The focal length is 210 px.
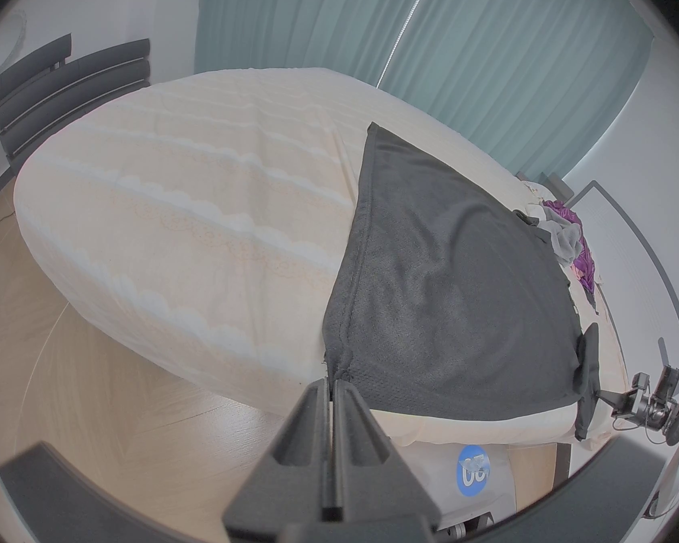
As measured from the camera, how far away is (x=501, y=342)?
0.541 ft

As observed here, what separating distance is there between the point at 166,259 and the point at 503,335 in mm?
292

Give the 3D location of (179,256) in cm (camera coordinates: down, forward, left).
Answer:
(-1.1, 11.4, 10.4)

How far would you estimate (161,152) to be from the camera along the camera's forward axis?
0.150 metres

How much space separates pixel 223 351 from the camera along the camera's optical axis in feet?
0.362

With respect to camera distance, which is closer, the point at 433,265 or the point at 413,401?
the point at 413,401

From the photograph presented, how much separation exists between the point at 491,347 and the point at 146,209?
308mm

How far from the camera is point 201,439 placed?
0.324 m

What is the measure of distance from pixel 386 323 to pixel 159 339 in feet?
0.533

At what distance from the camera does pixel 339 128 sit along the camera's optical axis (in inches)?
11.94

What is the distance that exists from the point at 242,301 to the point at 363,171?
21.1 centimetres

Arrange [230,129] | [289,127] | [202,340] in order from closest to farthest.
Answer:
[202,340] < [230,129] < [289,127]

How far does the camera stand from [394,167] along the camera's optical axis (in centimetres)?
27.5

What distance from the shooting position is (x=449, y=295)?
17.2cm

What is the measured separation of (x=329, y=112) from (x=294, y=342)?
412mm

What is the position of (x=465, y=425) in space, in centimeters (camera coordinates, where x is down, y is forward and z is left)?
(12.0, 12.5, -10.1)

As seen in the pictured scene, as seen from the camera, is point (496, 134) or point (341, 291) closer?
point (341, 291)

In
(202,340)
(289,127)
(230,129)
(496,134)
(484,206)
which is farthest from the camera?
(496,134)

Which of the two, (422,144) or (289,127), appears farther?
(422,144)

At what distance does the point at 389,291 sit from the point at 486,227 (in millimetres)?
254

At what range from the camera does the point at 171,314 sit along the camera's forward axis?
0.105 m

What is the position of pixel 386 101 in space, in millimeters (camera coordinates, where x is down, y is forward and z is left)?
(-658, 669, -185)

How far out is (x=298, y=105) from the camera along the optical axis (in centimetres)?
32.0
